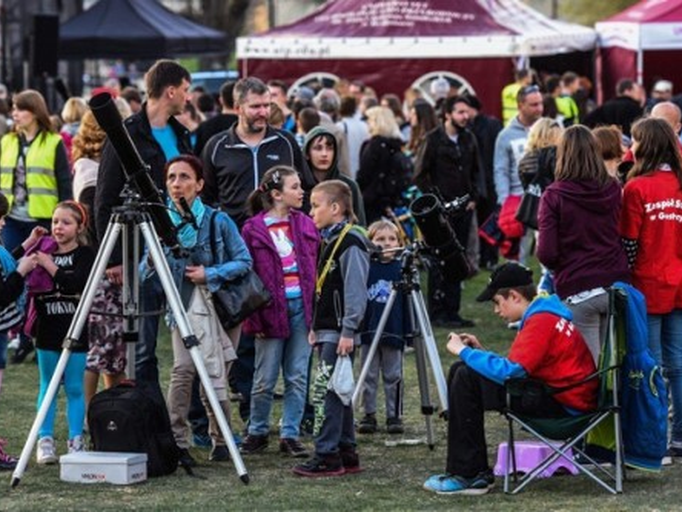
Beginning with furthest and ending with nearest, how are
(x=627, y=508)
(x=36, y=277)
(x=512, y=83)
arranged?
(x=512, y=83)
(x=36, y=277)
(x=627, y=508)

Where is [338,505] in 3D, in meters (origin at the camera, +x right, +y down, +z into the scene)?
(-0.01, 1.09, 13.73)

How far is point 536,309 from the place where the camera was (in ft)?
45.5

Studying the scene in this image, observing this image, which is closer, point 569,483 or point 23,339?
point 569,483

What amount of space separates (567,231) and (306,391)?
6.91 feet

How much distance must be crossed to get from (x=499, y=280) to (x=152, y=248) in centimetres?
159

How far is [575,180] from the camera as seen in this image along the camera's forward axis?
15062 mm

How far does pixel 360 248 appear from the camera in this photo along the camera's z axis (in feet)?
52.0

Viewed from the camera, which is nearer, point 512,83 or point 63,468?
point 63,468

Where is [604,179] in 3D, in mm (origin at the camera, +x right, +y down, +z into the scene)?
(1276, -372, 15132)

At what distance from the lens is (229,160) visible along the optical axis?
17.4 meters

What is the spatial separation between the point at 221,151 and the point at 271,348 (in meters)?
1.66

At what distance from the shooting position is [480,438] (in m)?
14.1

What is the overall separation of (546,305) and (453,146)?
12511 mm

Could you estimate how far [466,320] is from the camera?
26218 millimetres

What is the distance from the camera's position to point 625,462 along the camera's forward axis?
569 inches

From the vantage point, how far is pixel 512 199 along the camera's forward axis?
80.0 ft

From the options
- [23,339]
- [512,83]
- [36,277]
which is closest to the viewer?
[36,277]

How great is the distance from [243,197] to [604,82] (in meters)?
30.8

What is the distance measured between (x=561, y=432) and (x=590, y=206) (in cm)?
146

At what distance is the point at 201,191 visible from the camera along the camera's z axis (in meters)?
17.0

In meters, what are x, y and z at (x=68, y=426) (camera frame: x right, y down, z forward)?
(-1.47, 0.92, 16.85)

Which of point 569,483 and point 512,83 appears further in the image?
point 512,83
